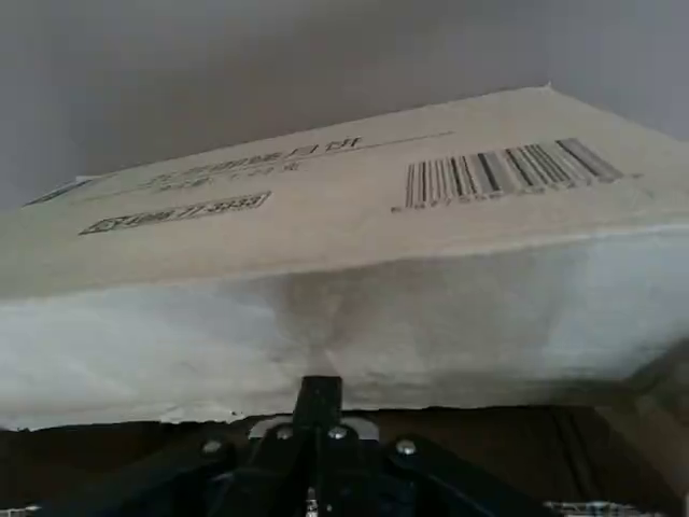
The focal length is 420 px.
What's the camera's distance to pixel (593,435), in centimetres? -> Approximately 20 cm.
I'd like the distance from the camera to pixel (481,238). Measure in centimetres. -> Maybe 10 cm.
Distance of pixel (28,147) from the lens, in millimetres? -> 314 mm, roughly.
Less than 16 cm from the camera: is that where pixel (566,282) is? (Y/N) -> Y
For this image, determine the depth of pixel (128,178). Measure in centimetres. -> Looks like 26 cm.
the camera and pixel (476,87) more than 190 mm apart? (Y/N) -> Y
